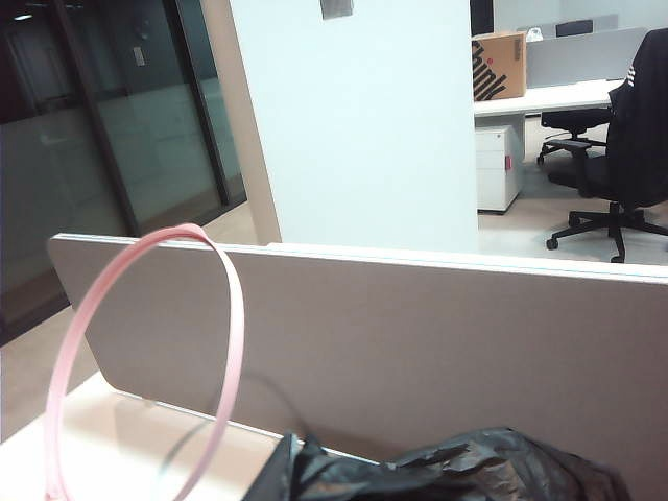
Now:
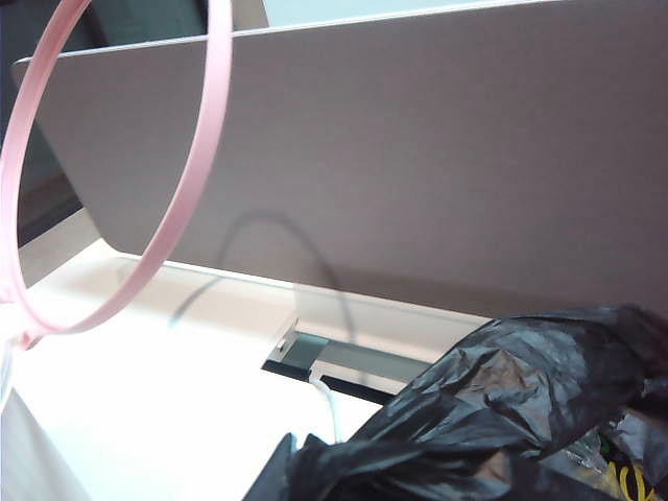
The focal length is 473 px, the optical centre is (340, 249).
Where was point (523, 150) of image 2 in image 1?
[453, 358]
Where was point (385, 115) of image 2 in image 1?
[352, 320]
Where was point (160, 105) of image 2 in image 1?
[174, 287]
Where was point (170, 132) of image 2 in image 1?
[180, 306]
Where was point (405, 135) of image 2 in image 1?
[367, 335]
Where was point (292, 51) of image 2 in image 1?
[283, 270]
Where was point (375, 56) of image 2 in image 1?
[344, 283]
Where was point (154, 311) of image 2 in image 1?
[147, 454]
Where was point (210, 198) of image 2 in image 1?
[207, 358]
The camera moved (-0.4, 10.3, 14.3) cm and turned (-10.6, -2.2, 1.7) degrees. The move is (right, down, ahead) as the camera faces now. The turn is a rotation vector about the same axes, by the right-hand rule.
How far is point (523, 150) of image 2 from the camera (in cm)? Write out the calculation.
In image 1: (453, 358)
Lens distortion: small
With the camera's turn undone = (453, 358) rotated by (10.6, 2.2, -1.7) degrees = (471, 266)
Parallax in y = 266 - 150 = 116 px
Pixels from centre = 266 - 249 = 17 px
Depth = (focal length · move down - pixels from centre · move ahead) / parallax = (473 · 10.3 - 17 · 14.3) / 116 = (4871.9 - 243.1) / 116 = 4628.8 / 116 = 39.9 cm
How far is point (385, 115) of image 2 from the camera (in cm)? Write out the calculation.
In image 1: (352, 320)
Lens distortion: small
With the camera's turn undone = (352, 320) rotated by (10.6, 2.2, -1.7) degrees = (371, 231)
Parallax in y = 231 - 115 = 116 px
Pixels from centre = 231 - 249 = -18 px
Depth = (focal length · move down - pixels from centre · move ahead) / parallax = (473 · 10.3 - (-18) · 14.3) / 116 = (4871.9 - (-257.4)) / 116 = 5129.3 / 116 = 44.2 cm
